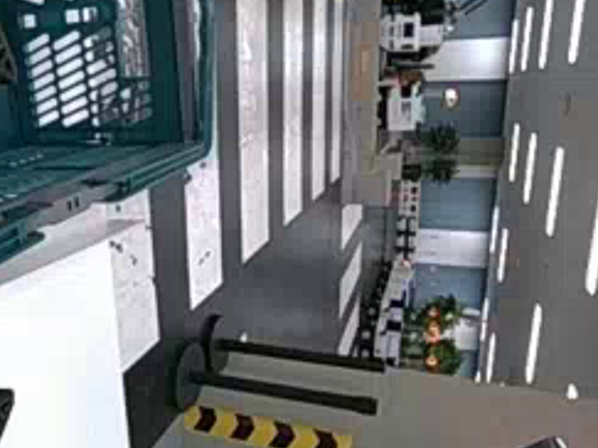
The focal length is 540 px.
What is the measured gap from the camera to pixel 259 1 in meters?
3.203

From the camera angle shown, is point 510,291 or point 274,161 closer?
point 274,161

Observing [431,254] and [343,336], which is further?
[431,254]

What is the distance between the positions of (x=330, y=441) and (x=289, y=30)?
2757 mm

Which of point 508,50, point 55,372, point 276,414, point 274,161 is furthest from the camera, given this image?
point 508,50

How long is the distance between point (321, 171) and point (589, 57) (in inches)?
151.75

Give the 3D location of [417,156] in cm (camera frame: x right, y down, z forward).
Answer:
(286.2, -169.1, 1402.7)

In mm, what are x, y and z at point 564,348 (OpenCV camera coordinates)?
(3066, 1468, 6769)

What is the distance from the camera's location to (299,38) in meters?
4.133

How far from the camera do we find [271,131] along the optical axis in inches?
141.73

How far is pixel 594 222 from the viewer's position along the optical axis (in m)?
6.150

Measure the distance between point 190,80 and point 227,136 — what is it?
2549mm

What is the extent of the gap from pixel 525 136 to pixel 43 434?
37.069ft

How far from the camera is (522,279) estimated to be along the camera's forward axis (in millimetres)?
9659

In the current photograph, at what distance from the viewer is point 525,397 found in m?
2.817

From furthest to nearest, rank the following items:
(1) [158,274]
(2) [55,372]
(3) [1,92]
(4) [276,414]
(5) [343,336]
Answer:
(5) [343,336], (4) [276,414], (1) [158,274], (2) [55,372], (3) [1,92]

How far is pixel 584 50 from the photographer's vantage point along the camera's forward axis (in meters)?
7.168

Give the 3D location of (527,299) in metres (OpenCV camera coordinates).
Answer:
(3.556, 1.199, 9.077)

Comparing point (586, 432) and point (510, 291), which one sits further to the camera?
point (510, 291)

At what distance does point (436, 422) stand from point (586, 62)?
5.975 metres

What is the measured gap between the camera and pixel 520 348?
30.175 ft

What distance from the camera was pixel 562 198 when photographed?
7.581m

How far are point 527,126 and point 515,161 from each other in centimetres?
107.8
